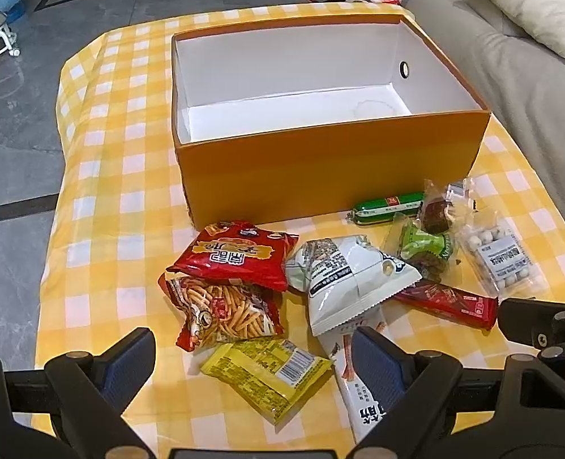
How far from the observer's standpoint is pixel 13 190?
1.01 m

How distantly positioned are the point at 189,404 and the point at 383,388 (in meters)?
0.24

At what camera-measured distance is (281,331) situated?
325 millimetres

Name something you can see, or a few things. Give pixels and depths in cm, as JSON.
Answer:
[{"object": "orange box", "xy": [330, 164], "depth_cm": 37.2}, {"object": "white bag", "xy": [344, 283], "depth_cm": 30.6}, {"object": "red packet", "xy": [236, 254], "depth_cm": 32.6}, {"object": "red bar", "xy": [446, 300], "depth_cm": 35.4}, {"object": "checked tablecloth", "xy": [115, 150], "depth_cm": 49.2}, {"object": "yellow packet", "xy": [268, 368], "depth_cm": 31.3}]

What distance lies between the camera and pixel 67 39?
158.1cm

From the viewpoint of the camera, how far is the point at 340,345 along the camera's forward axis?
337 millimetres

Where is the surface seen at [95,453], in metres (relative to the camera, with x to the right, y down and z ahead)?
(-0.030, 0.037, 0.058)

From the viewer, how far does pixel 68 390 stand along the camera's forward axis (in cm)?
7.7

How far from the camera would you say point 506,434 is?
0.06 m

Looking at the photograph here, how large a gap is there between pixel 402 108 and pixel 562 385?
0.51 meters

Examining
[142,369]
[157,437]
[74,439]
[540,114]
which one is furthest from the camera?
[540,114]

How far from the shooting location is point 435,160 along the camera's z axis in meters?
0.40

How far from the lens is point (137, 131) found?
512mm

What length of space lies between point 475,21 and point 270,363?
866 mm

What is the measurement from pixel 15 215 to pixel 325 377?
3.231 ft

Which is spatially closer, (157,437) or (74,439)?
(74,439)

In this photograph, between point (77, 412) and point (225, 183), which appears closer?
point (77, 412)

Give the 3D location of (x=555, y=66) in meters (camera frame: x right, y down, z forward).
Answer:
(0.537, -0.315, 0.654)
